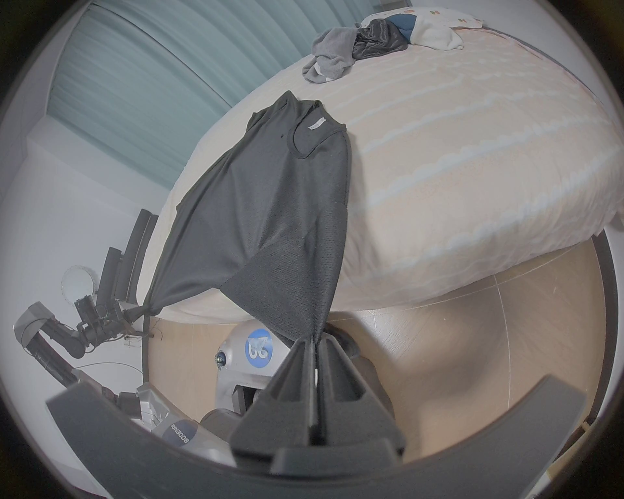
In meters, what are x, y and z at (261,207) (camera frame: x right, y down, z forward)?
(-0.071, -0.059, 0.231)

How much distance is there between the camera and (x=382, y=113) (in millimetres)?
193

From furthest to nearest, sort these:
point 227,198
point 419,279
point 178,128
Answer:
point 178,128 → point 227,198 → point 419,279

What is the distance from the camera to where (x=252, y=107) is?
0.585 metres

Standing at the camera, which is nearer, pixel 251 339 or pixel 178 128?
pixel 251 339

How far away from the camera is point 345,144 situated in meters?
0.188

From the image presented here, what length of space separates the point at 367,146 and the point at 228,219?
0.243m

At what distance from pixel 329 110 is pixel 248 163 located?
0.188m

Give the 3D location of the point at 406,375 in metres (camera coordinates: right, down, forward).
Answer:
(0.270, 0.359, 0.370)

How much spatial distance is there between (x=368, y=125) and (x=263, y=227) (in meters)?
0.204

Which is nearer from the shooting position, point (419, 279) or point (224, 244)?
point (419, 279)

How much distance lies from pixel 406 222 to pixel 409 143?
10.0 centimetres

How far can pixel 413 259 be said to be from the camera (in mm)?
142

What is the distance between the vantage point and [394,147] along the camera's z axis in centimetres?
16.3

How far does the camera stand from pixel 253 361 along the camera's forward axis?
344 millimetres

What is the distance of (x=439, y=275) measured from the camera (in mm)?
153

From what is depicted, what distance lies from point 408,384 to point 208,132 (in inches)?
76.69

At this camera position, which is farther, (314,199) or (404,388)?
(404,388)

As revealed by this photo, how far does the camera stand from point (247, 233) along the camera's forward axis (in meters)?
0.231

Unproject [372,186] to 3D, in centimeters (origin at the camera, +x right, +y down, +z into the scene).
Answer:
(6.3, -6.4, 16.1)

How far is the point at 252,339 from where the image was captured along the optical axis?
376 mm

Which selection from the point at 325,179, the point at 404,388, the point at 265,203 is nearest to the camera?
the point at 325,179

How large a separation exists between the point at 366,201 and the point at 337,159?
6.8cm
